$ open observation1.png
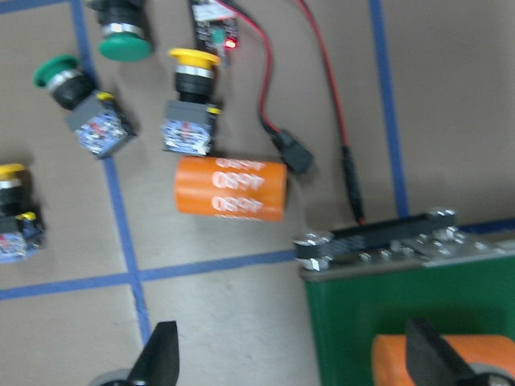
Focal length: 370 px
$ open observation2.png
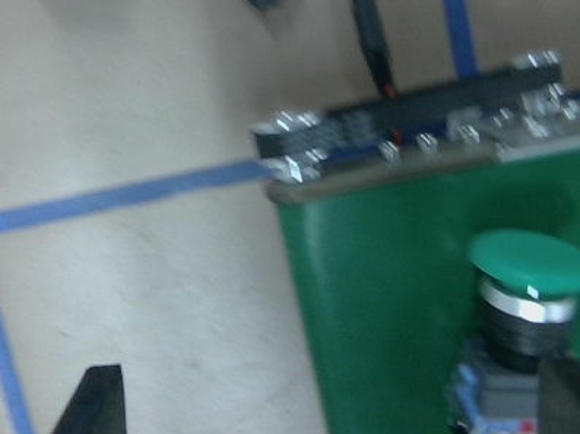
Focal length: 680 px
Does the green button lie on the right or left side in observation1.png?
left

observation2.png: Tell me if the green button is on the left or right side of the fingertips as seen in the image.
right

